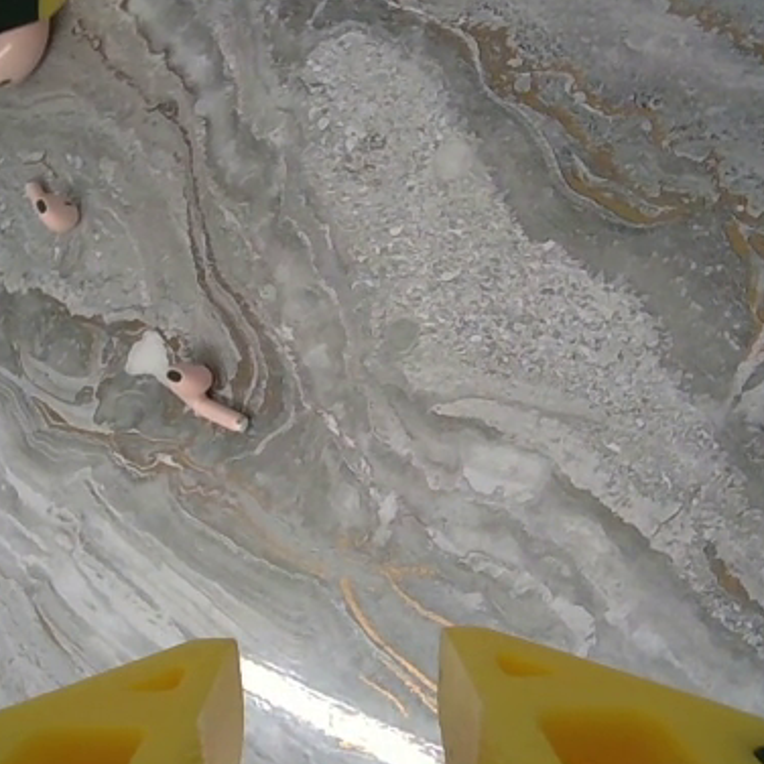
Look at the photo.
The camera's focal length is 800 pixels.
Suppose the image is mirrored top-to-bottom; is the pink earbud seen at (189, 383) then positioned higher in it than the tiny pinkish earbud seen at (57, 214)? yes
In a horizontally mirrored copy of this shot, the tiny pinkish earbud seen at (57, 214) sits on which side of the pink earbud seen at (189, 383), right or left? right
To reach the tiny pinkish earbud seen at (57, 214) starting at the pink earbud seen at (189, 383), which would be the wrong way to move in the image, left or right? right
